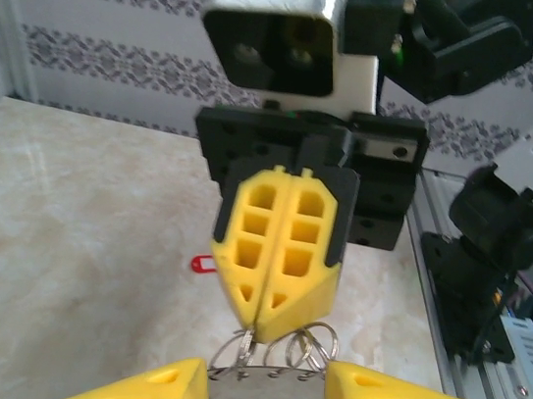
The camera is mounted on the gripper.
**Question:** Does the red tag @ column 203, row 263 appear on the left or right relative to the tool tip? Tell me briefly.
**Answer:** The red tag @ column 203, row 263 is positioned to the gripper's left.

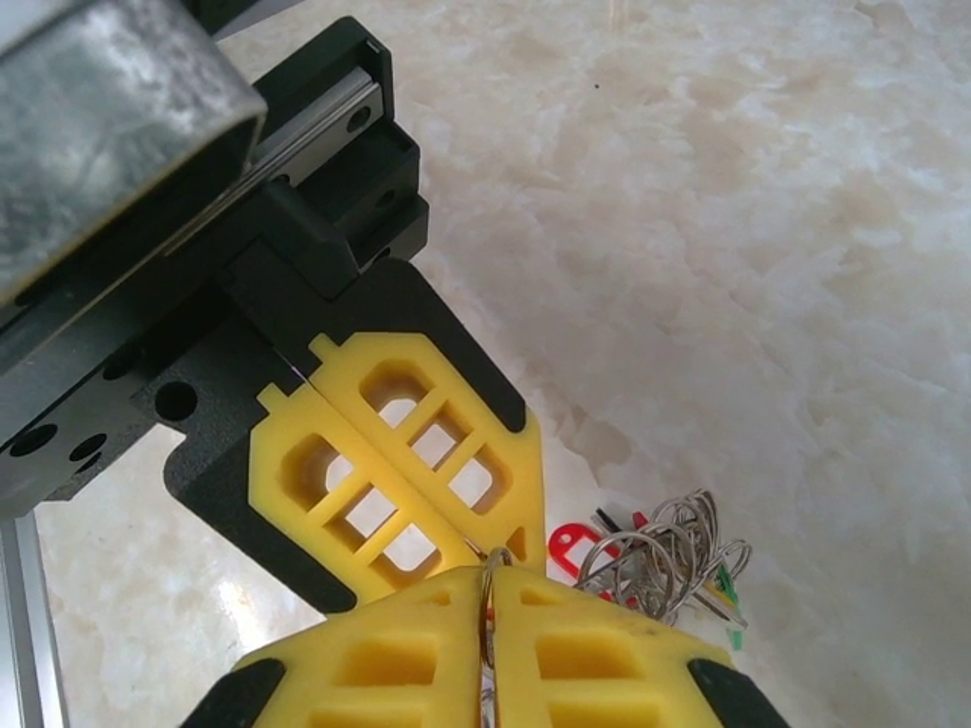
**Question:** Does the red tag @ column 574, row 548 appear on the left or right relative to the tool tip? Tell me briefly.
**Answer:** The red tag @ column 574, row 548 is positioned to the gripper's right.

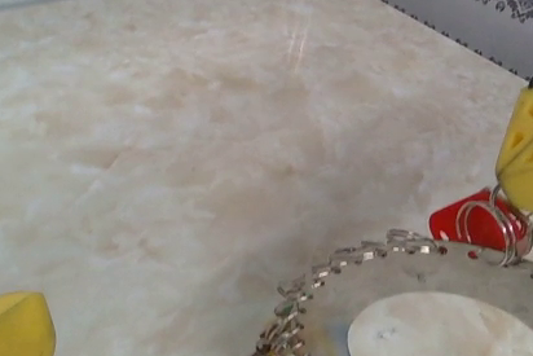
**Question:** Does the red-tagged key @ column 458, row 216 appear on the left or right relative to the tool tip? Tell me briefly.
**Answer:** The red-tagged key @ column 458, row 216 is positioned to the gripper's right.

